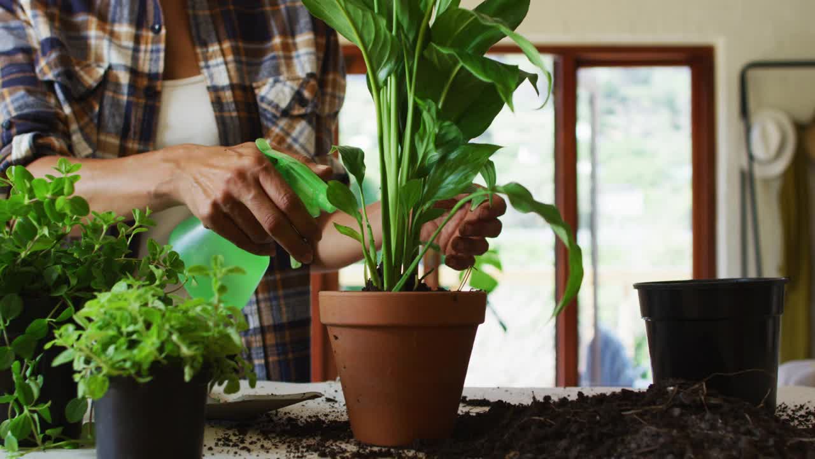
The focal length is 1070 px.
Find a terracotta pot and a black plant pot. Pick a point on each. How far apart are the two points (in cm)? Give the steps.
Terracotta pot: at (401, 359), depth ≈ 98.4 cm
Black plant pot: at (715, 334), depth ≈ 103.0 cm
Difference in the image plane ≈ 30.2 cm
Depth difference = 103.0 - 98.4 = 4.6 cm
Distance = sqrt(difference in the image plane^2 + depth difference^2) = sqrt(30.2^2 + 4.6^2) = 30.5 cm
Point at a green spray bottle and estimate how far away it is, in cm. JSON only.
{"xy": [233, 255], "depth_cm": 125.7}
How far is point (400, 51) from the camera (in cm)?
103.4
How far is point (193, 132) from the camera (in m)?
1.62
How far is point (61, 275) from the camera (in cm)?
94.8
